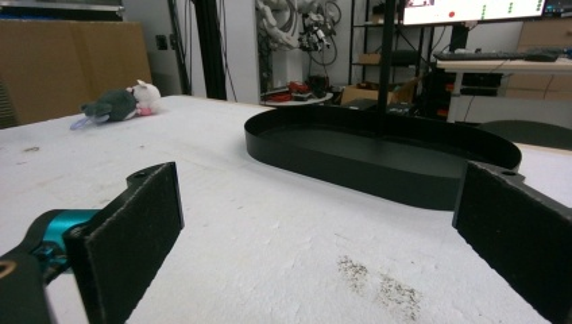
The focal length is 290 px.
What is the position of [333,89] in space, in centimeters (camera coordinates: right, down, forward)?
(53.4, -79.4, 325.1)

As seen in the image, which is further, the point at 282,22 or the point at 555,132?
the point at 282,22

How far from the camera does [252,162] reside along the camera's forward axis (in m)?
0.33

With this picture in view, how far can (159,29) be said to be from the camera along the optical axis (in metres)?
2.13

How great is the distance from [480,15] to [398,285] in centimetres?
164.6

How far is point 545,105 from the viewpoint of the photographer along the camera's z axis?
1.48 metres

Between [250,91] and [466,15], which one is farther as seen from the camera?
[250,91]

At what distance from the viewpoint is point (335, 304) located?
0.16 metres

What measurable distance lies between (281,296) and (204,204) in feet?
0.40

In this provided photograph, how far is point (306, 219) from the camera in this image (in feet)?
0.75

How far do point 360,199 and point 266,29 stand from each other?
2744 mm

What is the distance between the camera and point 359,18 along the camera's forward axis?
3067mm

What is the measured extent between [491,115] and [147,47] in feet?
7.91

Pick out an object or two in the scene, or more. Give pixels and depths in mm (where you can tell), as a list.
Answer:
- tray (377,157)
- plush toy (119,103): 510 mm

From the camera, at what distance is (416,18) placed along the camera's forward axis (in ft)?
4.88

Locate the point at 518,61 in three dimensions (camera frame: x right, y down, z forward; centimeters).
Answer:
(92.6, -39.8, 115.6)

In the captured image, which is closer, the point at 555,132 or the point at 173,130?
the point at 173,130

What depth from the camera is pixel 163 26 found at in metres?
2.10
